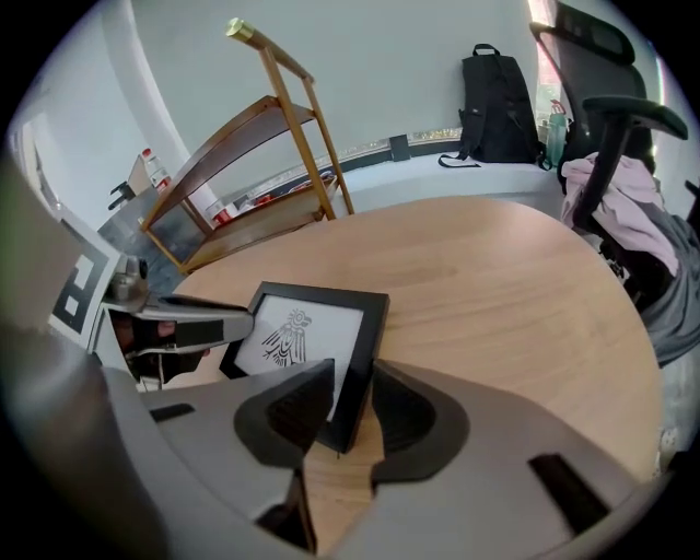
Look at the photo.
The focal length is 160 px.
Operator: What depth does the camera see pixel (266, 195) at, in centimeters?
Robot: roughly 85.3 cm
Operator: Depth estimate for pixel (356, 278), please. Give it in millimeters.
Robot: roughly 178 mm
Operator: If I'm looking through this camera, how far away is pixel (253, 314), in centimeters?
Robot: roughly 15.7 cm
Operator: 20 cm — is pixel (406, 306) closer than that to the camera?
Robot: yep
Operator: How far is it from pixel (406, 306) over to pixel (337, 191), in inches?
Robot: roughly 20.8 in
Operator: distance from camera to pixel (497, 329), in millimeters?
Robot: roughly 104 mm
